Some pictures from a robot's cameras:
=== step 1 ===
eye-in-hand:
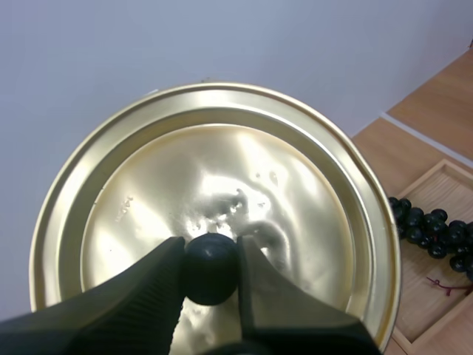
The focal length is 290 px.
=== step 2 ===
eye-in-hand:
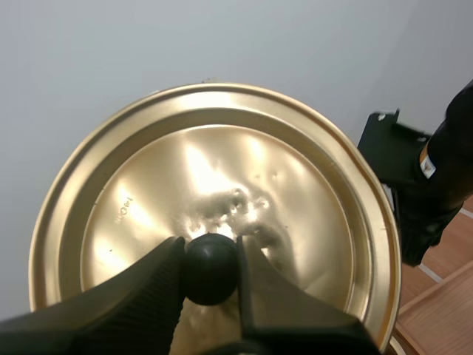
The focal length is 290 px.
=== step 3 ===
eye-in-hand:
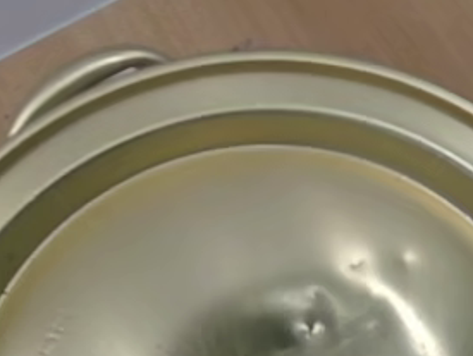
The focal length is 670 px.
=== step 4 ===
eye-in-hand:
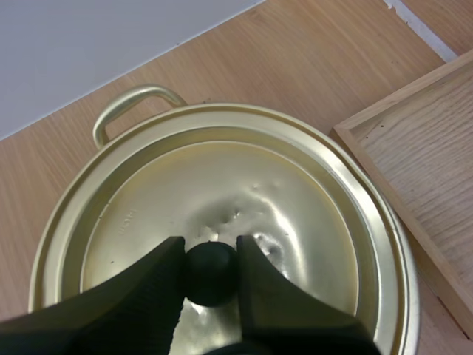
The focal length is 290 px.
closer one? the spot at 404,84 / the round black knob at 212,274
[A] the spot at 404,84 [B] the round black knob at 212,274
[B] the round black knob at 212,274

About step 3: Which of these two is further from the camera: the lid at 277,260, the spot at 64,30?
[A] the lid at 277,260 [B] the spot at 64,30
[B] the spot at 64,30

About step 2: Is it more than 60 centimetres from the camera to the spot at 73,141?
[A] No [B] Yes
[A] No

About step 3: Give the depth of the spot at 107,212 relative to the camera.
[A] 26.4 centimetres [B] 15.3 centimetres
[B] 15.3 centimetres

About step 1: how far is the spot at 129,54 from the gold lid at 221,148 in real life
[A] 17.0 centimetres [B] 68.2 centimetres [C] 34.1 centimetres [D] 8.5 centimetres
[A] 17.0 centimetres

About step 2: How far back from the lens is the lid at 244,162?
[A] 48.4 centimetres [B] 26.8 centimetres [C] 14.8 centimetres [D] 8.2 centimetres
[C] 14.8 centimetres

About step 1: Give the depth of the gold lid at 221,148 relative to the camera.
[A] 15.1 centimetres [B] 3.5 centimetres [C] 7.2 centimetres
[A] 15.1 centimetres

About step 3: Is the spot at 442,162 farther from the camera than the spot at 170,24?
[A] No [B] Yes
[A] No

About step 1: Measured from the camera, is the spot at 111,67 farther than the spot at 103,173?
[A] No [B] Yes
[B] Yes

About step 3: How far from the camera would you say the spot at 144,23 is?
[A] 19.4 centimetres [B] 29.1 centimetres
[B] 29.1 centimetres

